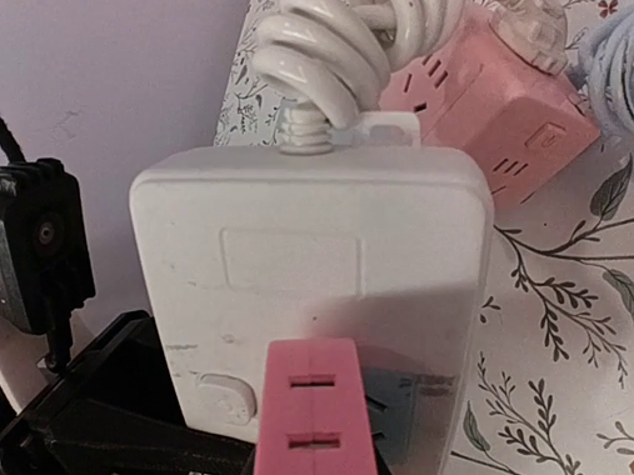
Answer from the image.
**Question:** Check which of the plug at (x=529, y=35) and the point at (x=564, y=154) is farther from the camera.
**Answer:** point at (x=564, y=154)

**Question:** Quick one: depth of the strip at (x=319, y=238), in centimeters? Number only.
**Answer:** 8.3

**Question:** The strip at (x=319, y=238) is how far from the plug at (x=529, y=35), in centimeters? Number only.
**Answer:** 10.3

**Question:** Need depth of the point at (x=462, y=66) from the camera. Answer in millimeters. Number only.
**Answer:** 132

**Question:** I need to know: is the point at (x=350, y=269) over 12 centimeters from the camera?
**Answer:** no

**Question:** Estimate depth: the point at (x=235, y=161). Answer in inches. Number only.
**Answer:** 3.4

